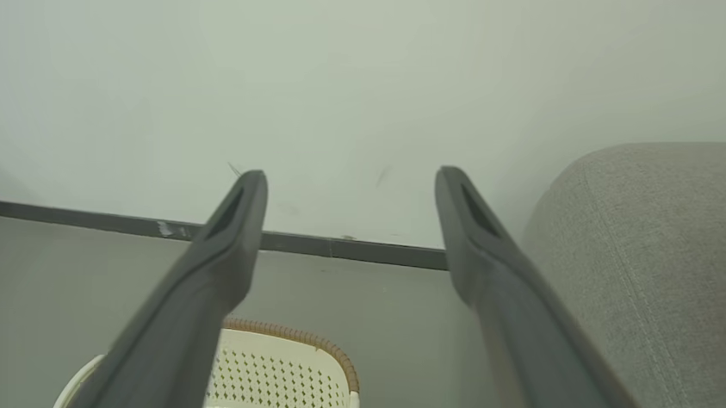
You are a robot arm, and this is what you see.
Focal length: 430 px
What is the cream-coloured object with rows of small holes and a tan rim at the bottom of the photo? It appears to be a basket.
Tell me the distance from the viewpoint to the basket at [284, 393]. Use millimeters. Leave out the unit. 550
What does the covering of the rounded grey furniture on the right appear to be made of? Woven fabric
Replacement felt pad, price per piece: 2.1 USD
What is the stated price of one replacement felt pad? The stated price of one replacement felt pad is 2.1 USD.
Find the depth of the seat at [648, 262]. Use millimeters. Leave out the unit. 311
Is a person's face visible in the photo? No, no person's face is visible in the photo.
